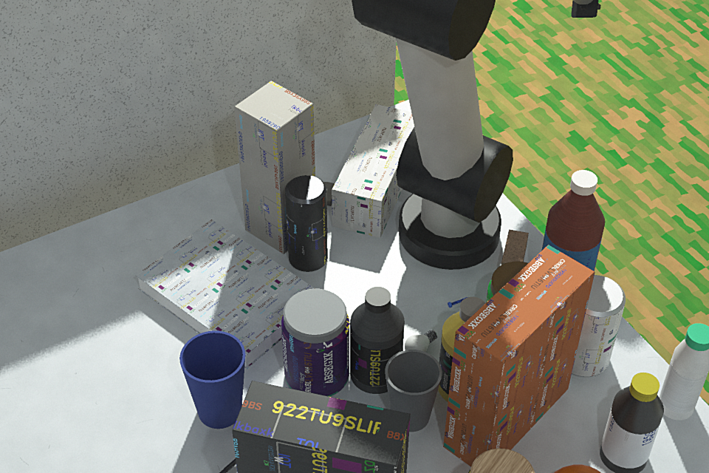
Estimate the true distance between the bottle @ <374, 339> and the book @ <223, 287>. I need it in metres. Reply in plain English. About 0.25 m, straight-line.
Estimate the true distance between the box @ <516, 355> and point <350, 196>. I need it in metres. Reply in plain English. About 0.43 m, straight-line.
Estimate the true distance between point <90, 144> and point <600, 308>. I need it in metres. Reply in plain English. About 0.74 m, straight-line.
